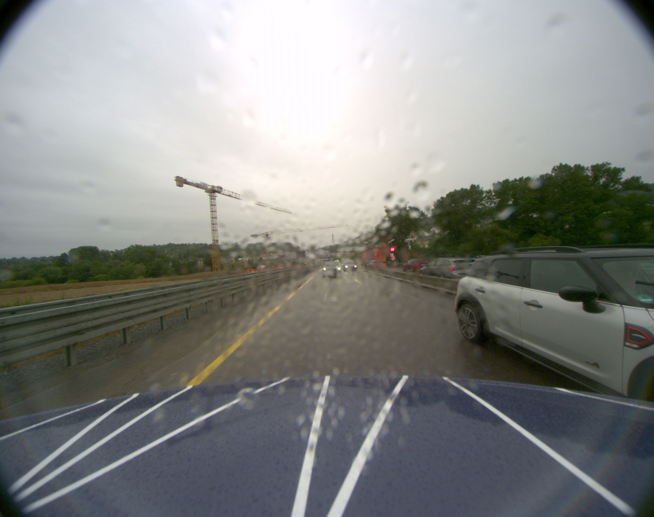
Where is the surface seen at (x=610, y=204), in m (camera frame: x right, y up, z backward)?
(75.76, 15.17, -61.66)

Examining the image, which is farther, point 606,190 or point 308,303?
point 606,190

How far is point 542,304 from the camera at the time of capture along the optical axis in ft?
8.83

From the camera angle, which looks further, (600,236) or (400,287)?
(600,236)

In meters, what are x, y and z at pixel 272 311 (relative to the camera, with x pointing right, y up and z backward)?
(-1.92, -1.73, -7.92)

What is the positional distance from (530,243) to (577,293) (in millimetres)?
75032

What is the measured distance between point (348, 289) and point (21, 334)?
10835 millimetres

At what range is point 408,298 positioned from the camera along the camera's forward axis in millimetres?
9273

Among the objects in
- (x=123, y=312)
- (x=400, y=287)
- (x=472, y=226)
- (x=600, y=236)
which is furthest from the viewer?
(x=472, y=226)

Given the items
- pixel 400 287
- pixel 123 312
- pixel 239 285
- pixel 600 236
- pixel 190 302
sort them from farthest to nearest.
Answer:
pixel 600 236
pixel 400 287
pixel 239 285
pixel 190 302
pixel 123 312

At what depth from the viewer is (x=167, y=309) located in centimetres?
586

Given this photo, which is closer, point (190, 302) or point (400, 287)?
point (190, 302)

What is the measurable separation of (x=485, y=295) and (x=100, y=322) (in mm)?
6701

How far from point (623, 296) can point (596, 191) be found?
81.3 metres

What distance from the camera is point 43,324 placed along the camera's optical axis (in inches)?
133

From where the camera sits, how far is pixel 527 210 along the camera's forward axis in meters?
62.6

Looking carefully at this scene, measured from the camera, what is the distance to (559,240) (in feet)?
181

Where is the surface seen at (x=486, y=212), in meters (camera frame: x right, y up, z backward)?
(48.08, 14.63, -69.77)

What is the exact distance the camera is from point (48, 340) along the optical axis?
135 inches

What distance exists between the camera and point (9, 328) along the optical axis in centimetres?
310

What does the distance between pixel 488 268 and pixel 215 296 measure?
7.98 meters

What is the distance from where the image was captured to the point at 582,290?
11.9ft

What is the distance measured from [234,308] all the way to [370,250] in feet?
144
